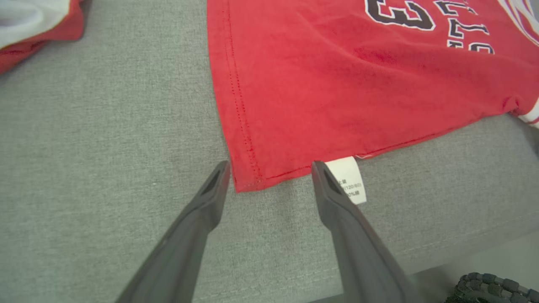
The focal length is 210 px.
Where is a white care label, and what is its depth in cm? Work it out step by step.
Location: (349, 178)
Edges: (338, 159), (366, 201)
Apparent size = √((366 - 338)² + (201 - 159)²) = 50 px
Actual size ≈ 3.0 cm
Depth = focal length · actual size / apparent size = 210 · 3.0 / 50 = 12.6 cm
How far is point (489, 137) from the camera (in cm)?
16.7
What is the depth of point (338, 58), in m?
0.157
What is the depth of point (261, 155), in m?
0.131
